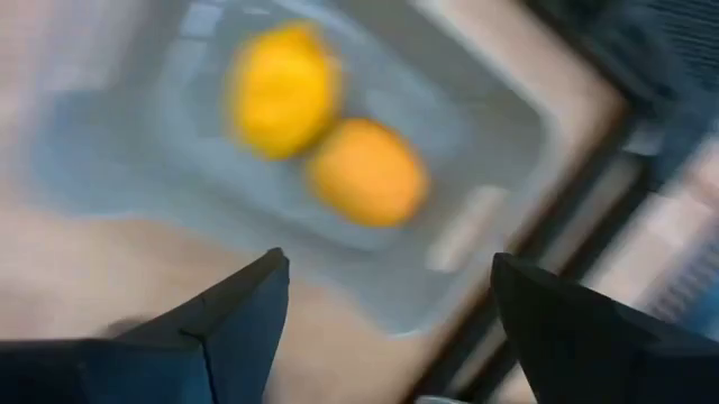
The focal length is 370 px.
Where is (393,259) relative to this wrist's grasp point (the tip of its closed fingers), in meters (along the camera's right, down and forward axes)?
(0.012, 0.022, 0.157)

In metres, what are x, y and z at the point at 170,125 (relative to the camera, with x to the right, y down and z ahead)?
(-0.106, -0.043, 0.202)

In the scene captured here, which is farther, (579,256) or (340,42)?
(579,256)

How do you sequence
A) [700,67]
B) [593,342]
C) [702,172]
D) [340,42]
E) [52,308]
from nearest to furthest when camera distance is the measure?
[593,342] → [340,42] → [52,308] → [700,67] → [702,172]

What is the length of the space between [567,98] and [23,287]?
368 mm

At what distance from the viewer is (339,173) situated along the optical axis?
0.607 ft

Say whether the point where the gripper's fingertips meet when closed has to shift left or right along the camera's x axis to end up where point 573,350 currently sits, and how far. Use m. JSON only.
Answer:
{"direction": "right", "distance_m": 0.032}

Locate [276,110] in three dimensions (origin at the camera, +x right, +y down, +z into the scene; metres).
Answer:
(-0.039, -0.043, 0.168)

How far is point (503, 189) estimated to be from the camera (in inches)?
10.23

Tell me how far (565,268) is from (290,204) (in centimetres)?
22.6

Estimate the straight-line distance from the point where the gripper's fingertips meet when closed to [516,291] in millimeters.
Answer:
33

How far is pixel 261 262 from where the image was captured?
0.10 m

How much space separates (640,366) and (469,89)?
192 millimetres

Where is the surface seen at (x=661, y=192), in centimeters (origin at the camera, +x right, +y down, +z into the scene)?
(23.8, -0.9, 28.9)

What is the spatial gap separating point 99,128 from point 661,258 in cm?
43.7

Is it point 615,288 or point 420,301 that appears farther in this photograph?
point 615,288

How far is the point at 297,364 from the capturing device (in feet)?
0.93

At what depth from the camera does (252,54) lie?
15.5cm

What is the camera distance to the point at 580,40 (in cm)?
22.5

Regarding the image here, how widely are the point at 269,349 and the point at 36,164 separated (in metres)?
0.20

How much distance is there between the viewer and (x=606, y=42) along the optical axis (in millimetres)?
224

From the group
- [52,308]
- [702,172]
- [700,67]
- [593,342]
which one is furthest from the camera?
[702,172]

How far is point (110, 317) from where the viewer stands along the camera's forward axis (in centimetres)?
23.8

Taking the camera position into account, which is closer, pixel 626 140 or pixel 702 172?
pixel 626 140

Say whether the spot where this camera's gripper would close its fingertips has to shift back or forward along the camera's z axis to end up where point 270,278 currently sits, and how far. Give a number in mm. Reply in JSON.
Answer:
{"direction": "back", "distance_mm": 23}

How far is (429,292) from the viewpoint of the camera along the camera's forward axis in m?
0.28

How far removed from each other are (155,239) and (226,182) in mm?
58
